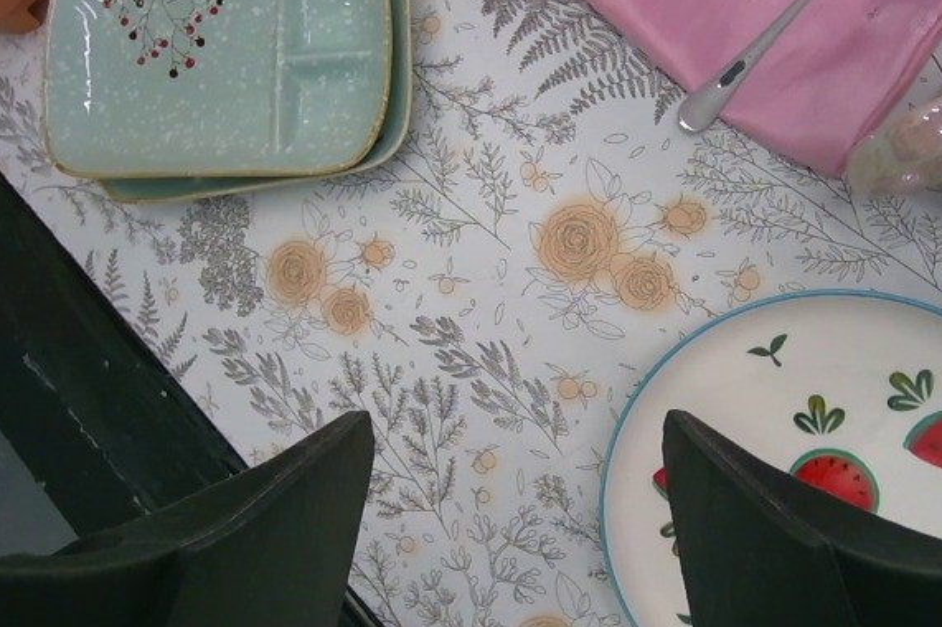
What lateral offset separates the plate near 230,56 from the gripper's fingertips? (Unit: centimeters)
16.9 cm to the left
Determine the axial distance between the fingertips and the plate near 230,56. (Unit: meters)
around 0.284 m
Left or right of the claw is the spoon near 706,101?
right
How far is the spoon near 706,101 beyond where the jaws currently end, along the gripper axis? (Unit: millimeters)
around 219 mm
